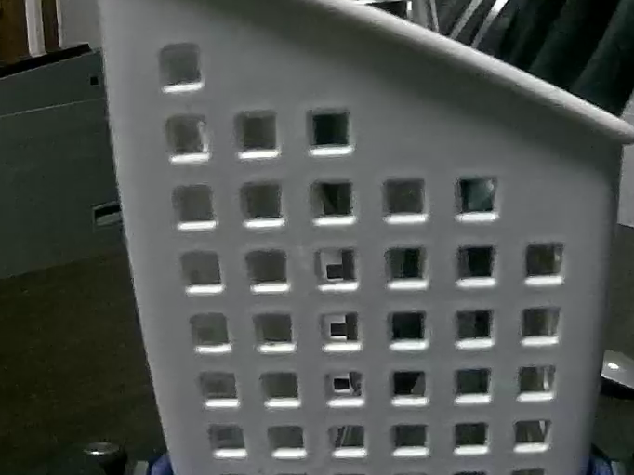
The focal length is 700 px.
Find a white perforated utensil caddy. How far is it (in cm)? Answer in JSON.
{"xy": [369, 223], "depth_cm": 8.2}
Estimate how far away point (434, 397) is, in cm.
9.0
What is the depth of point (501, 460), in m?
0.093
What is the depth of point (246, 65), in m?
0.075
